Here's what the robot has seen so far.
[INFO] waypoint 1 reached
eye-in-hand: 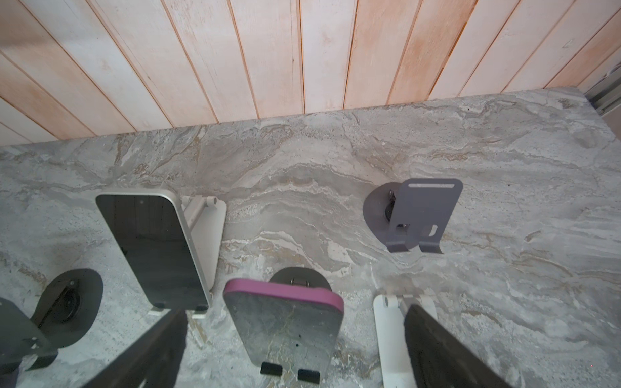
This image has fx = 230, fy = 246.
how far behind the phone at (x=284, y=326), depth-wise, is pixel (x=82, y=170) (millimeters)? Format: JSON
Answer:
{"estimate_mm": 186}
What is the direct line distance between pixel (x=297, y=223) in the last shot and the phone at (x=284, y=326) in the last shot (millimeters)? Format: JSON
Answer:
{"estimate_mm": 159}
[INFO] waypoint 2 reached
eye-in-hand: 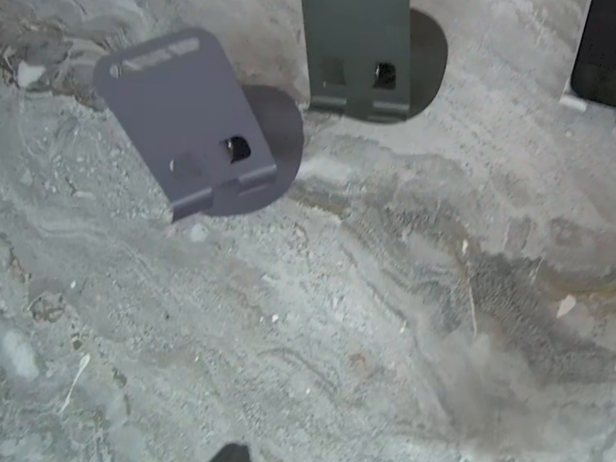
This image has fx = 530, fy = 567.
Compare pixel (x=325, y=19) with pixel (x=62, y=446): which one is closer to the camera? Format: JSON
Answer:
{"estimate": "pixel (x=325, y=19)"}
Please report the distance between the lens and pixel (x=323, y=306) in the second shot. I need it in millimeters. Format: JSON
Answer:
{"estimate_mm": 309}
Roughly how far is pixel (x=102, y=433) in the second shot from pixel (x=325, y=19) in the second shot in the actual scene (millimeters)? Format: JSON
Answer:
{"estimate_mm": 237}
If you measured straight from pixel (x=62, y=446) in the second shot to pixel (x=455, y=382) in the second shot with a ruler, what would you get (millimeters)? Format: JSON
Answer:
{"estimate_mm": 210}
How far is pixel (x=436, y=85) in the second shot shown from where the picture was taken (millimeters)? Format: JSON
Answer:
{"estimate_mm": 320}
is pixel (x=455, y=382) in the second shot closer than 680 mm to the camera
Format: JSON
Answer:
{"estimate": true}
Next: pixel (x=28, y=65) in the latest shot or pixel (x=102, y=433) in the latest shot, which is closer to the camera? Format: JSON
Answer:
{"estimate": "pixel (x=102, y=433) in the latest shot"}
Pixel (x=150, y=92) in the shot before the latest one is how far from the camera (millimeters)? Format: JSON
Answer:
{"estimate_mm": 309}
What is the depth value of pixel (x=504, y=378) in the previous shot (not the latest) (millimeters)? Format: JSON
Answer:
{"estimate_mm": 240}
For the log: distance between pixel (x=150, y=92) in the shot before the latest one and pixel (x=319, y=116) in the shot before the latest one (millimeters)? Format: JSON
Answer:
{"estimate_mm": 254}
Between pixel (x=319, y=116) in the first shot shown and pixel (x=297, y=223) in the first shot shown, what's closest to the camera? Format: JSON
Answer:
{"estimate": "pixel (x=297, y=223) in the first shot shown"}
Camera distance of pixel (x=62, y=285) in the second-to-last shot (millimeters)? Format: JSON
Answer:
{"estimate_mm": 258}
